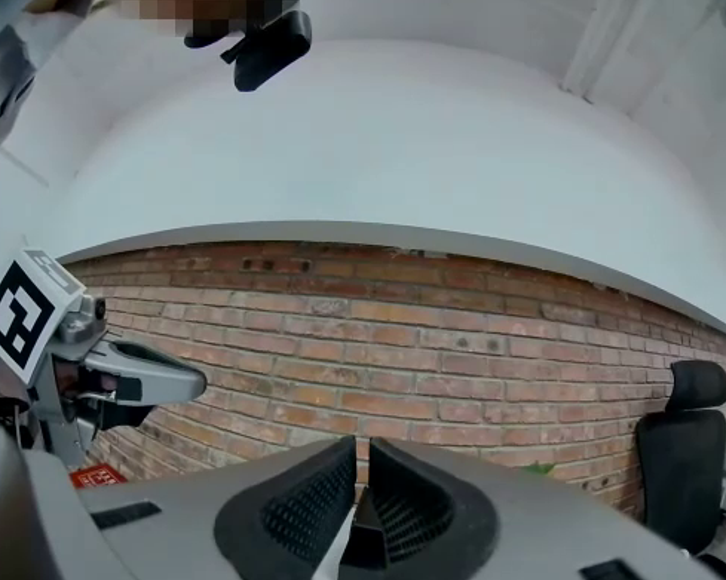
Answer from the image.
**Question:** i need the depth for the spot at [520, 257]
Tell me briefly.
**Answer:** The depth is 54.4 cm.

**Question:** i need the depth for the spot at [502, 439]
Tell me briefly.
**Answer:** The depth is 44.3 cm.

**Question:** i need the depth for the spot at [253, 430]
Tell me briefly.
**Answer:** The depth is 49.1 cm.

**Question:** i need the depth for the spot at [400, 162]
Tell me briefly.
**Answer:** The depth is 59.3 cm.

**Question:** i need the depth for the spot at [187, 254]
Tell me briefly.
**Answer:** The depth is 73.6 cm.

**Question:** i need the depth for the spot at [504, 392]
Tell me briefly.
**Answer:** The depth is 49.1 cm.

